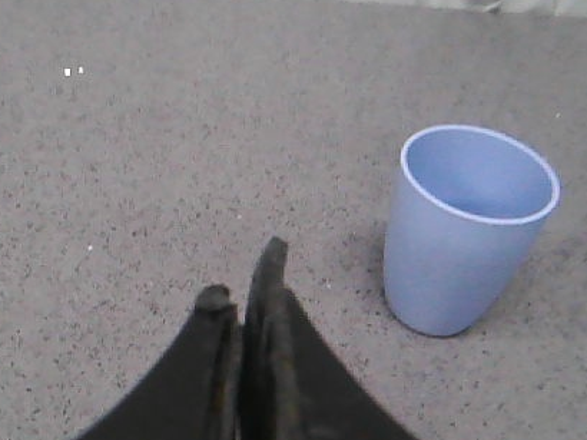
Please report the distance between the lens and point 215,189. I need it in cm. roughly 48.5 centimeters
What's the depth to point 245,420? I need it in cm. roughly 10.5 centimeters
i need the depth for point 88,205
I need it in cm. roughly 45.8 centimeters
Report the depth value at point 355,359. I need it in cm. roughly 39.7 centimeters
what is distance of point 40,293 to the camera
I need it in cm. roughly 40.2 centimeters
